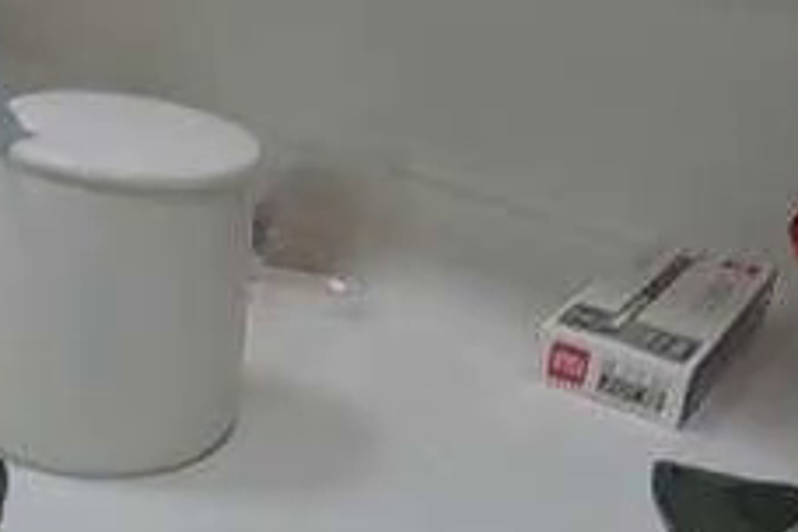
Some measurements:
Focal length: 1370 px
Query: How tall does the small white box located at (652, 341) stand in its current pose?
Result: 24 mm
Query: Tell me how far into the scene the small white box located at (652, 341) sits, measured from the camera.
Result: 504 mm
